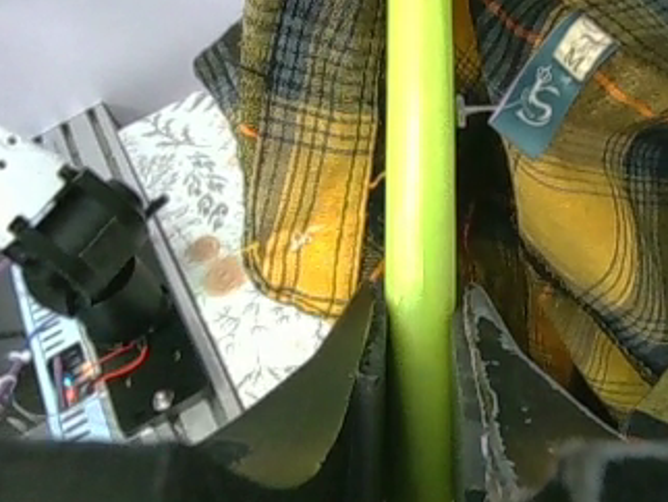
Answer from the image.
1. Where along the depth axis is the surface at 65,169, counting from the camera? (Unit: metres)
0.56 meters
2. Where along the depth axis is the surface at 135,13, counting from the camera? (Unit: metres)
0.83 meters
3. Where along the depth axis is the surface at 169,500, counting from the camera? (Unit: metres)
0.04 meters
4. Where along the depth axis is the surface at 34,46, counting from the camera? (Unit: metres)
0.82 meters
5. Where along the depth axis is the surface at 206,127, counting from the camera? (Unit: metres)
0.81 meters
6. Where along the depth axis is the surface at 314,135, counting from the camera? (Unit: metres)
0.16 meters
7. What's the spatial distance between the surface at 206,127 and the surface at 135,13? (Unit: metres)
0.14 meters
